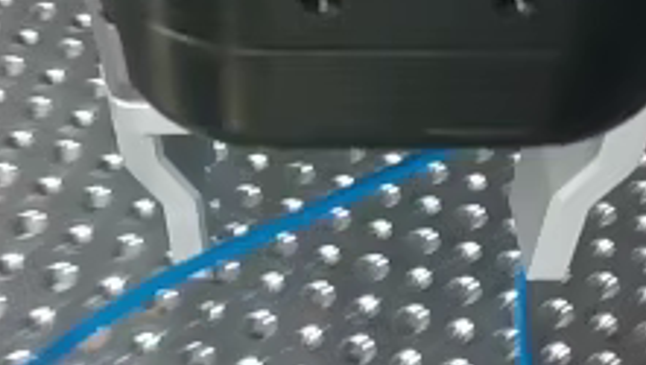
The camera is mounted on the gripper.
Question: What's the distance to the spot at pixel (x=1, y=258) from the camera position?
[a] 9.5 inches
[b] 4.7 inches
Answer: [a] 9.5 inches

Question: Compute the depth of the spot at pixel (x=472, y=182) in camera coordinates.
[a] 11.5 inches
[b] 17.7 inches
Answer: [a] 11.5 inches

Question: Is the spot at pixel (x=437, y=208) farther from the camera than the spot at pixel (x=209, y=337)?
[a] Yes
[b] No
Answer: [a] Yes

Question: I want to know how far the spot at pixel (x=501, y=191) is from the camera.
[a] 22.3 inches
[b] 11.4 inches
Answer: [b] 11.4 inches

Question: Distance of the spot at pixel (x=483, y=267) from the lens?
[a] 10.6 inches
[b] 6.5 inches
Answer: [a] 10.6 inches

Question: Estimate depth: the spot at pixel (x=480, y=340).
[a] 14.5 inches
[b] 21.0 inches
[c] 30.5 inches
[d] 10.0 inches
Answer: [d] 10.0 inches

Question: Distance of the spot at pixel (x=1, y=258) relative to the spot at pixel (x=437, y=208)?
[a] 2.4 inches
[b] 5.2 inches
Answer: [b] 5.2 inches

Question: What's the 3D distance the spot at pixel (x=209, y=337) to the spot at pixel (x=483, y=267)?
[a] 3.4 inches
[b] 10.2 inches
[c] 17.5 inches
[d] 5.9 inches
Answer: [a] 3.4 inches

